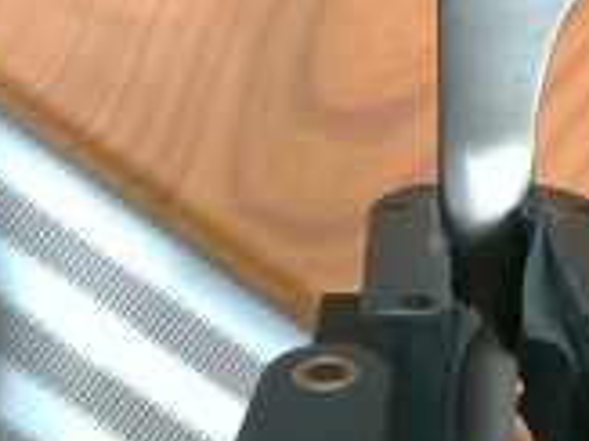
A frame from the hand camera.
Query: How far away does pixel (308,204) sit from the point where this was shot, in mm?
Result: Approx. 196 mm.
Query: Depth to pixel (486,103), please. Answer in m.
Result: Approx. 0.096 m.
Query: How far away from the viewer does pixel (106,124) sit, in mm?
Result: Approx. 199 mm.
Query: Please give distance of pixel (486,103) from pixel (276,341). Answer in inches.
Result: Approx. 4.4 in.
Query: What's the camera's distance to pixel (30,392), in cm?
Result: Approx. 19.2 cm.
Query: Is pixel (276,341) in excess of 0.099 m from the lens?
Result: Yes.
